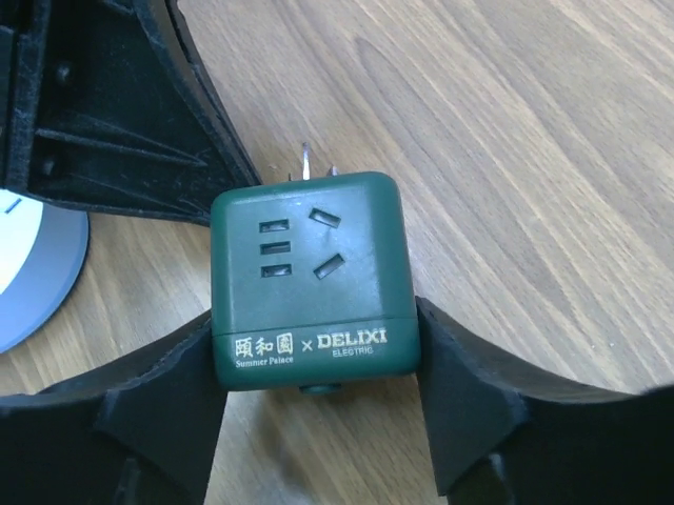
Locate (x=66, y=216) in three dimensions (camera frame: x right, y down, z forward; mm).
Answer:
(-116, -17, 175)

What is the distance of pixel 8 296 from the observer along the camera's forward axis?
0.15m

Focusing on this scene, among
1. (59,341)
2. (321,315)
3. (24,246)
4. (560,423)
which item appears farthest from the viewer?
(59,341)

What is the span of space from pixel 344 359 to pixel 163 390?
4.3cm

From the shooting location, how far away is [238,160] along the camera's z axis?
0.14m

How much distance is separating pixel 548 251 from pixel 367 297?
90 millimetres

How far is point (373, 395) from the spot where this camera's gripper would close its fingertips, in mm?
38

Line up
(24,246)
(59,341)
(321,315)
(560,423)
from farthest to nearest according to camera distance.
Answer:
(59,341) > (24,246) > (321,315) > (560,423)

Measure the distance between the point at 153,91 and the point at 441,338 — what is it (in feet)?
0.36

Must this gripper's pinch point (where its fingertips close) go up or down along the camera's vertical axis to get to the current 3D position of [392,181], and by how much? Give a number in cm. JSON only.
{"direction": "up", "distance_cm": 4.1}

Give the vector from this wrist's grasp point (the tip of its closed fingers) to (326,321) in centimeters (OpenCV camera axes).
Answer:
(0.2, -0.2, -4.0)

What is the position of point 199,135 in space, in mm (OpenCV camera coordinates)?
(-45, -39, 134)

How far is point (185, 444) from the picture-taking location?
10.0 cm

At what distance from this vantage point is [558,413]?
0.160ft

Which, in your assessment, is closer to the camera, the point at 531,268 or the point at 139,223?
the point at 531,268

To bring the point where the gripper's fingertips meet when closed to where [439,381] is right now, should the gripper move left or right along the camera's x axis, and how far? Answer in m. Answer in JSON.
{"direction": "right", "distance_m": 0.031}

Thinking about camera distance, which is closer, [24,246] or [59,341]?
[24,246]

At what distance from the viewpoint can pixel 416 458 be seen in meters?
0.15

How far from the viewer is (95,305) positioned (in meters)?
0.18

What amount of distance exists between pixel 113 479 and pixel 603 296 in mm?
162

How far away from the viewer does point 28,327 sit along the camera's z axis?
0.17 meters

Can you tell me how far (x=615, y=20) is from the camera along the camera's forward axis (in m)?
0.18

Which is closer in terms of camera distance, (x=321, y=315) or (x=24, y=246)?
(x=321, y=315)

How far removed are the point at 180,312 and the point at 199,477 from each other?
7.9 centimetres

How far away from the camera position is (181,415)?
0.321ft

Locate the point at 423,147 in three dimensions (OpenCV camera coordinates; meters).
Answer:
(0.037, -0.047, 0.179)

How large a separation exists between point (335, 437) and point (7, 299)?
0.13 metres
